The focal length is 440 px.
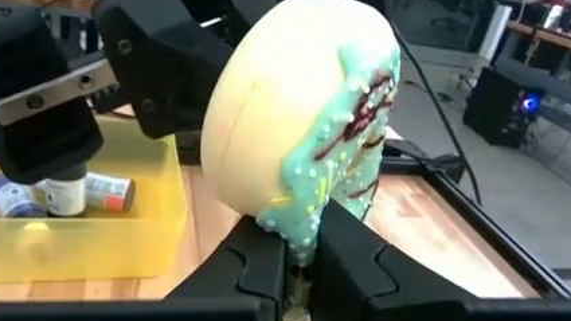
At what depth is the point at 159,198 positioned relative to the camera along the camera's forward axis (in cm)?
47.9

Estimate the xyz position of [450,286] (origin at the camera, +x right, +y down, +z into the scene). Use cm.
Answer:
(2.3, 1.8, 6.4)

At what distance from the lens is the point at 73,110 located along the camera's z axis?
17.7cm

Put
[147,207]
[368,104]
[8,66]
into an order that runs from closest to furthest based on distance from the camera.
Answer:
[368,104] → [8,66] → [147,207]

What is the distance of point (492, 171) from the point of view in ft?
9.820

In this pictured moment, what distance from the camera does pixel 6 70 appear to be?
154 mm

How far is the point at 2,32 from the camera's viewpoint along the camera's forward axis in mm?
147

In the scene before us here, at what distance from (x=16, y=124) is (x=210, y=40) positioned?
89mm

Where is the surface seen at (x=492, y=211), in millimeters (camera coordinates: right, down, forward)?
(1142, 279, 2498)

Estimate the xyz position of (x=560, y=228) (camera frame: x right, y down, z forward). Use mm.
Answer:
(1496, 370, 2472)

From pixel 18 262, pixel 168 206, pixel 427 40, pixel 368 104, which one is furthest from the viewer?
pixel 427 40

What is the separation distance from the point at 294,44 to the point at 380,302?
50mm

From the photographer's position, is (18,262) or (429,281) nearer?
(429,281)

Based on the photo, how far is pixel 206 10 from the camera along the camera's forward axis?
17.6 cm

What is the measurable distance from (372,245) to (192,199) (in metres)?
0.440

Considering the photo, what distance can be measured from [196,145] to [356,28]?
0.483 m

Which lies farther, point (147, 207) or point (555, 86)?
point (555, 86)

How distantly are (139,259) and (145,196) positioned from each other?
129 mm

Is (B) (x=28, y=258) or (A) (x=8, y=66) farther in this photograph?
(B) (x=28, y=258)

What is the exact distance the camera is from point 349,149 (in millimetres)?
88

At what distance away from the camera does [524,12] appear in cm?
367.2

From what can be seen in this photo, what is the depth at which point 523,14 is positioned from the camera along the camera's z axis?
3684 millimetres

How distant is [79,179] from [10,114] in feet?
0.801
